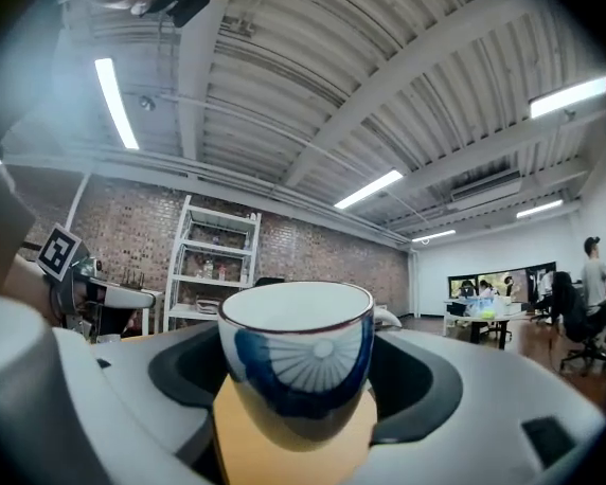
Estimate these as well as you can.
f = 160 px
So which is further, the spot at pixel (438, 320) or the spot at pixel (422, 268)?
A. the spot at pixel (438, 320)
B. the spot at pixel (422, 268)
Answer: B
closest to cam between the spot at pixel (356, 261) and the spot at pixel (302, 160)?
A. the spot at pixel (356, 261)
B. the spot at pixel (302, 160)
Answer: B
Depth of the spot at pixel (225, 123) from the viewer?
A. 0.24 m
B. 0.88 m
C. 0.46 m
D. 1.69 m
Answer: D
